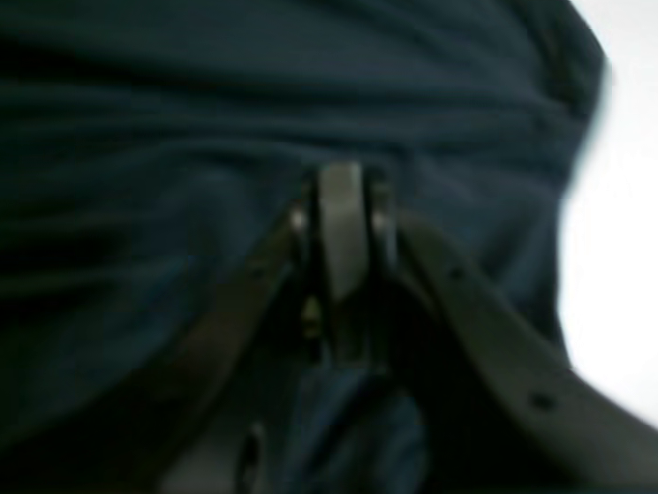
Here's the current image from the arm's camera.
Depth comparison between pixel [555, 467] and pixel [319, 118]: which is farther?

Pixel [319, 118].

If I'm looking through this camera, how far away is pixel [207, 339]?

0.068 metres.

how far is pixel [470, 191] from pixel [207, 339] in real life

0.179 metres.

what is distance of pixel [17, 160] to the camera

0.170 metres.

